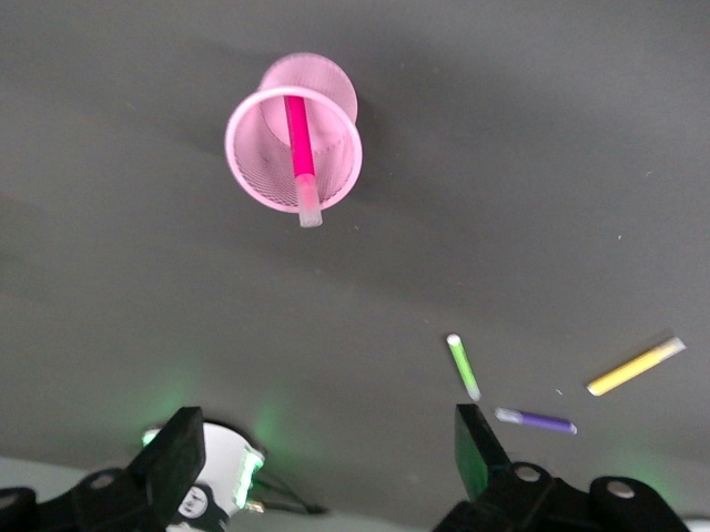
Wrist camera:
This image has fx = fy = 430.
Out of the spot at [578, 423] and the pink cup at [250, 154], closest to the camera is the pink cup at [250, 154].
The depth of the spot at [539, 444] is 70.7 cm.
Taking depth into account, the pink cup at [250, 154] and the spot at [44, 415] are 61.5 cm apart.
The estimated depth of the pink marker at [297, 150] from the camera is 29.8 cm.
The front-to-back separation from the spot at [75, 173] back to the spot at [448, 449] is 32.1 cm.
The distance separating the spot at [140, 231] and the pink marker at [297, 150] is roughly 23.1 cm.
In terms of distance to the camera, between the spot at [140, 231] and the spot at [590, 477] the larger belongs to the spot at [590, 477].
The spot at [578, 423] lies at a distance from the spot at [448, 449] of about 20.7 cm.
